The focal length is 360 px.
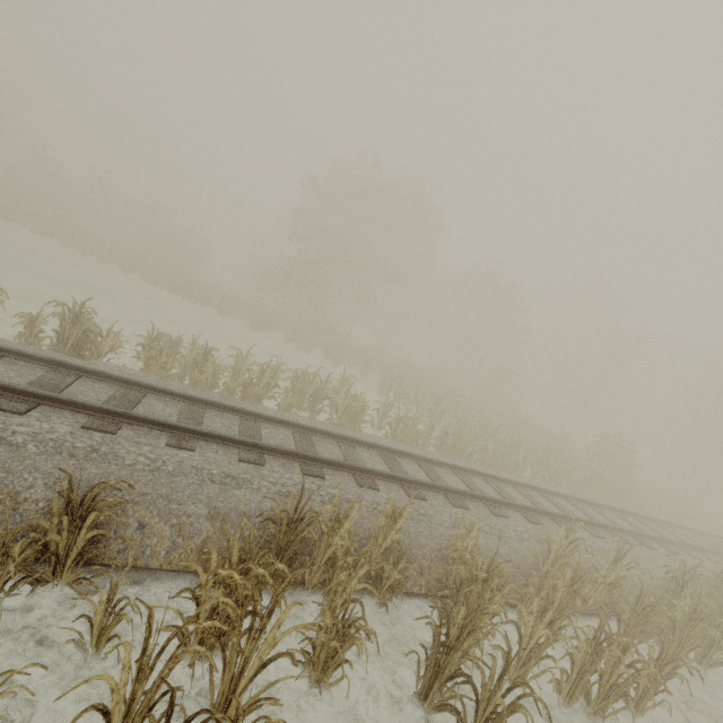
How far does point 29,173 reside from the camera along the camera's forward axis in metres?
34.3

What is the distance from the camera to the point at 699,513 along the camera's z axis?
20.9m

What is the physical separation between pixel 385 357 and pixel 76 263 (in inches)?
892

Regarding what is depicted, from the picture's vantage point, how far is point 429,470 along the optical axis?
9742mm

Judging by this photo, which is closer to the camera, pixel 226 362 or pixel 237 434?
pixel 237 434

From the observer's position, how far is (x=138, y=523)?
15.5 feet

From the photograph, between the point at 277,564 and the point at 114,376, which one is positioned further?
the point at 114,376

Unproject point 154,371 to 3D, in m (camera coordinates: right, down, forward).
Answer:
(-5.43, 0.25, 9.46)

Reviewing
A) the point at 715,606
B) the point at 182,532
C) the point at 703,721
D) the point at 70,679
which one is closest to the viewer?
the point at 70,679

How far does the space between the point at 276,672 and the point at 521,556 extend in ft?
18.0

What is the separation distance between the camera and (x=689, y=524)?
17094 millimetres

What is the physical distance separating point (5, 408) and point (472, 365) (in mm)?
28613

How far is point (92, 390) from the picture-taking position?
6.88m

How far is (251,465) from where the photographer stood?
257 inches

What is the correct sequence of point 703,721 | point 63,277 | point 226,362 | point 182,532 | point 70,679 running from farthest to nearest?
1. point 63,277
2. point 226,362
3. point 703,721
4. point 182,532
5. point 70,679

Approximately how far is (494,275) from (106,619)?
3198 cm

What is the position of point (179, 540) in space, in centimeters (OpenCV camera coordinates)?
(-244, 240, 484)

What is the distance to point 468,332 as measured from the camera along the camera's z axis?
112 feet

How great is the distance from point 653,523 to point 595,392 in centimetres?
3252

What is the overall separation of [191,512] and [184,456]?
1189 mm

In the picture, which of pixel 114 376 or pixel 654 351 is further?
pixel 654 351

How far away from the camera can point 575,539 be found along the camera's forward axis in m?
7.18
